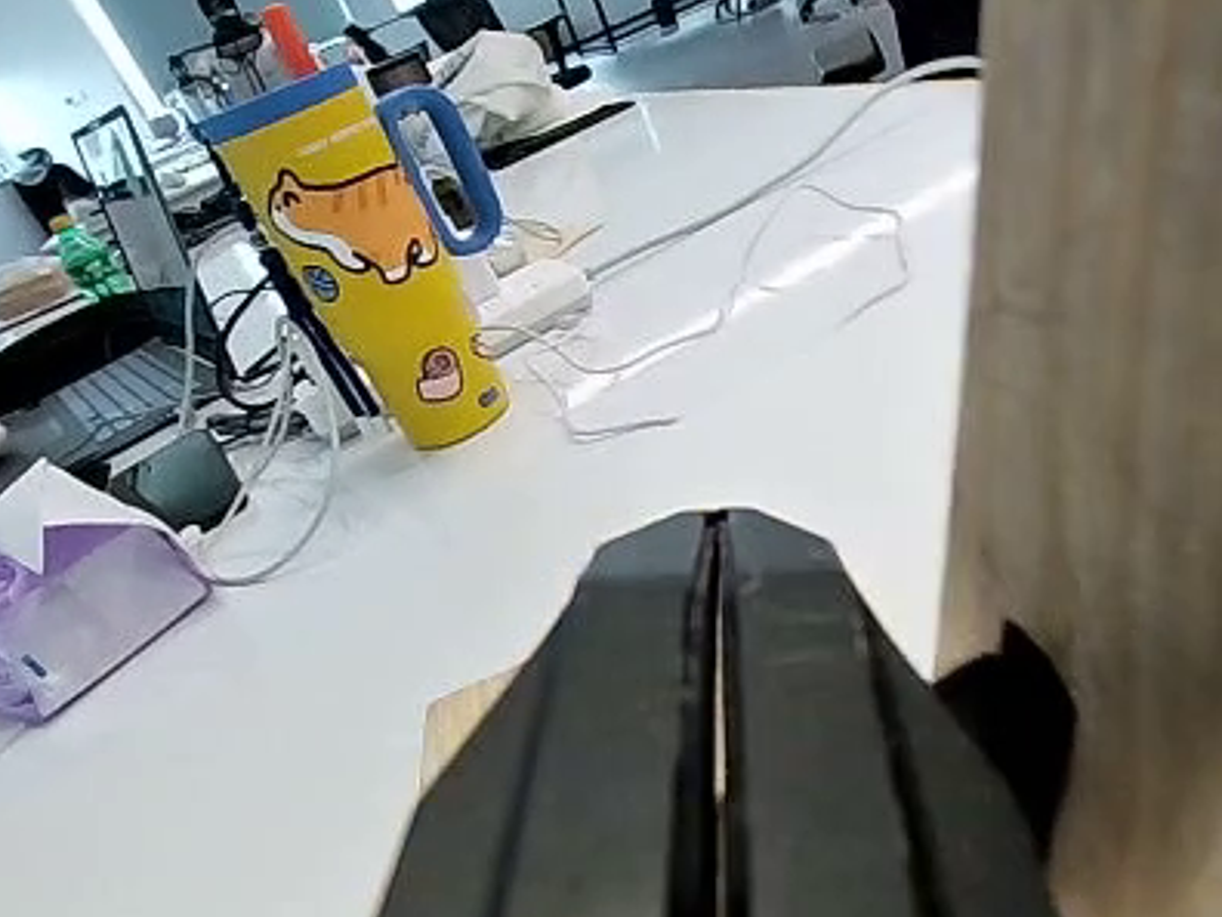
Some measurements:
Query: Please estimate the real-world length of the yellow mug, taking its longest visible dimension. (in cm) Leave out the unit.
Result: 20.5
Query: Compute the depth of the yellow mug in camera coordinates. (in cm) Leave out the unit.
Result: 49.8
